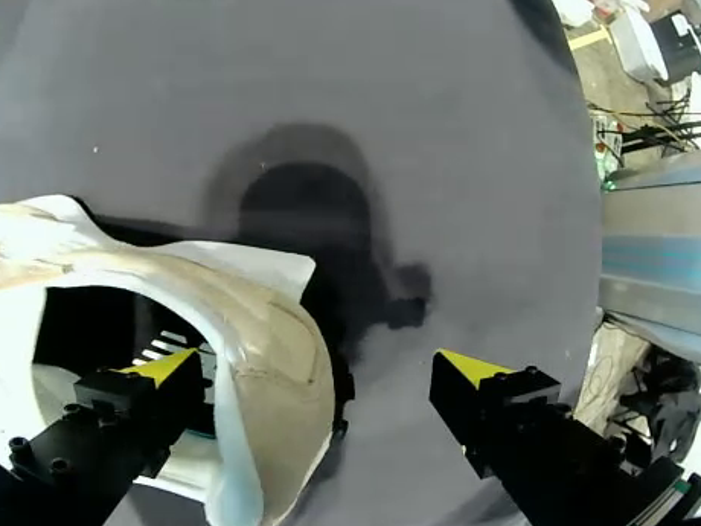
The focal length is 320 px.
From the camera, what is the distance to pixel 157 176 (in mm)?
150

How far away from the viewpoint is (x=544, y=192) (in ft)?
0.62

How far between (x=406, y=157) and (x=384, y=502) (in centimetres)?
24.5

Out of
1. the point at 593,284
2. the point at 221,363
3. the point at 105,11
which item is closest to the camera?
the point at 221,363

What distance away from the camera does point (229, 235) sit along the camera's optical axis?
0.528ft

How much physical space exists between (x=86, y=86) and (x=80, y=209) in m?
0.09

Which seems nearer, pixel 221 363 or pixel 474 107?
pixel 221 363

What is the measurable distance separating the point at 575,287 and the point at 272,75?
25.5 centimetres

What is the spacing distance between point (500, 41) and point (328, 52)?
13.0 cm

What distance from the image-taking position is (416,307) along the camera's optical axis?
18.2 centimetres

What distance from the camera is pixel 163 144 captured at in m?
0.15

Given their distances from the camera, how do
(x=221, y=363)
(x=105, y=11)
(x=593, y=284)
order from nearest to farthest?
(x=221, y=363) → (x=105, y=11) → (x=593, y=284)

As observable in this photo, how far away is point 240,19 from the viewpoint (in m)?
0.15

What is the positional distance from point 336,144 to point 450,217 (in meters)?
0.08

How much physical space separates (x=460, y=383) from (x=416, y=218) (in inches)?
4.19

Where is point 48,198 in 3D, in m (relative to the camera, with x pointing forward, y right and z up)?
(0.130, -0.185, 0.035)

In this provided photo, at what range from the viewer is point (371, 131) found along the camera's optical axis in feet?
0.55

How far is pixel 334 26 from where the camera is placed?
15.6 cm

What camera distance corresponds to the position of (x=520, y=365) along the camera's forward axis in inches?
7.92

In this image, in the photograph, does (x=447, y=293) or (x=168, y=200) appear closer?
(x=168, y=200)

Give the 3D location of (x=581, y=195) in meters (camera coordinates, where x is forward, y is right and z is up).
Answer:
(0.197, 0.179, 0.045)

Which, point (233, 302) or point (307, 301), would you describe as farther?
point (307, 301)

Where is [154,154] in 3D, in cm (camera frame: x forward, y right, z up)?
(14.9, -10.9, 5.9)
